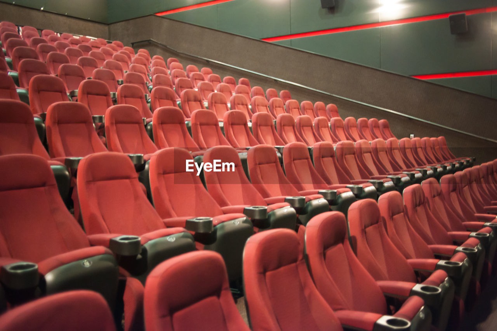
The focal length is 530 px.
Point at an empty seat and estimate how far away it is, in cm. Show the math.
Position in the image: (197, 206)
Edges: (153, 155), (240, 276)
Span in pixels = sqrt((240 - 153)^2 + (276 - 155)^2) = 149 px
Real span ≈ 84.7 cm
Depth = focal length * real span / span in pixels = 530 * 84.7 / 149 = 301.3 cm
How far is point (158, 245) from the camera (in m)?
2.307
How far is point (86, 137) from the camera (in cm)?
353.6
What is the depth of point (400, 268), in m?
2.853
